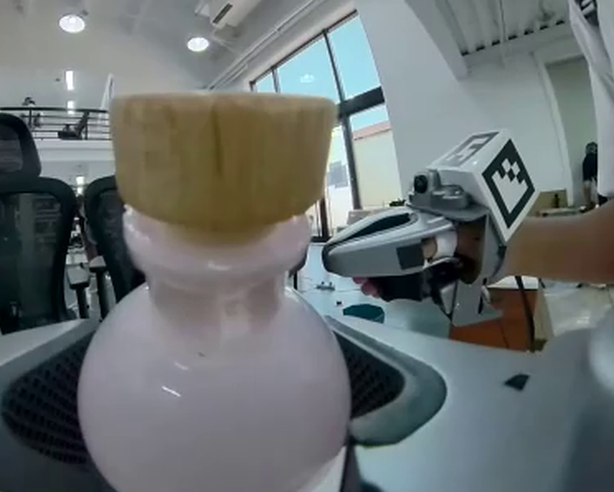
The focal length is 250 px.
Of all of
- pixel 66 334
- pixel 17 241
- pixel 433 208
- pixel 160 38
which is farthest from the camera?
pixel 160 38

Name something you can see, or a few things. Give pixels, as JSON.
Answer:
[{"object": "cork stopper", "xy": [223, 160]}]

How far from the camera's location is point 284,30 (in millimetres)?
4256

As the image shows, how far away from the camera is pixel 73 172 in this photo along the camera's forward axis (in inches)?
138.20

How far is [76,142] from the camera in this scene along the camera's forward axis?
130.35 inches

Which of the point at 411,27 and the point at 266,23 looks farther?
the point at 266,23

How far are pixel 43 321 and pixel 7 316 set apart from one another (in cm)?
10.9

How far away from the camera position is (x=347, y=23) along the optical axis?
3974 millimetres

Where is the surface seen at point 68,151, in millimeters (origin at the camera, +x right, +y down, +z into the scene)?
(-4736, -1825, 3236)

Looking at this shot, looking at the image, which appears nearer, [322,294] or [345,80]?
[322,294]

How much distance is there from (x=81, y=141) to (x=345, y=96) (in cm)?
562.0

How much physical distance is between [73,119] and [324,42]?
5.845 metres

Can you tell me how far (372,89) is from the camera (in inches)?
163.28

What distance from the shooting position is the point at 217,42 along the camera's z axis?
4650mm

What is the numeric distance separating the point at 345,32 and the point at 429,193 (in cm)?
566.9

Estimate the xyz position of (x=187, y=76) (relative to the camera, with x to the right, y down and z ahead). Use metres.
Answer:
(-2.862, -4.425, 4.983)

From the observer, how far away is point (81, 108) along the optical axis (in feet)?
11.130

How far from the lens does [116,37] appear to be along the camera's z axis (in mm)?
3166
